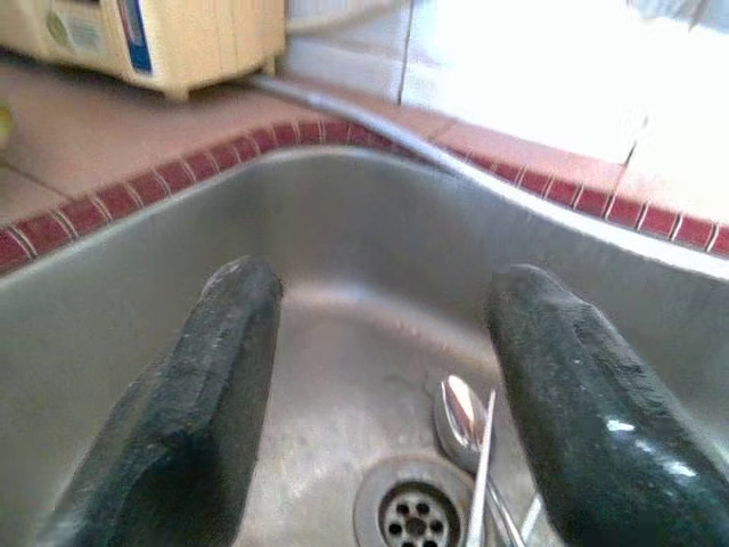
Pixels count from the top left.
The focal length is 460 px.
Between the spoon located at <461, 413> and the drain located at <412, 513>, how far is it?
roughly 74 mm
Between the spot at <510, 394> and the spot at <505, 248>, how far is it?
roughly 251 mm
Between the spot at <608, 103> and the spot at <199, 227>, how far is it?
roughly 300 mm
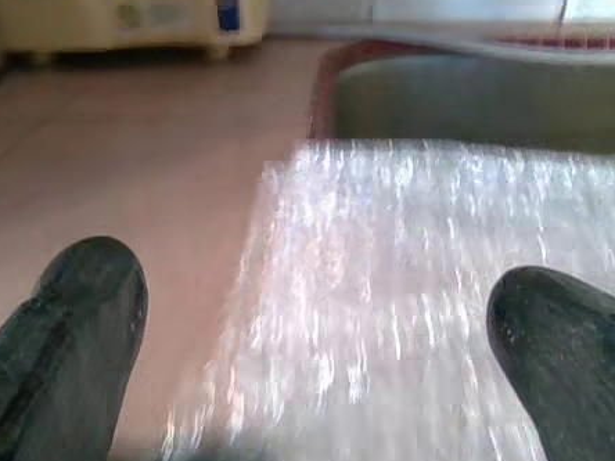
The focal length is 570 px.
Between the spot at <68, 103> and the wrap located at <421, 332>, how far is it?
roughly 335 mm
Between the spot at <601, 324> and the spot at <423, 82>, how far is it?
roughly 478 mm
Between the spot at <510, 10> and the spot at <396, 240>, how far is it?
roughly 470 mm
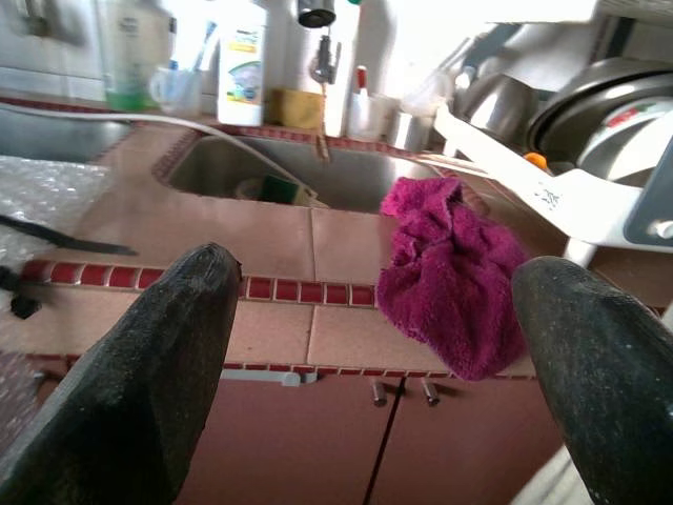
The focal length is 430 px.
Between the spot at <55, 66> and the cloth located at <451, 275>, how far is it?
roughly 780 mm
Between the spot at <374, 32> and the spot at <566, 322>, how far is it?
roughly 750 mm
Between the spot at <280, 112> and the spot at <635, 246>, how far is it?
roughly 602 mm
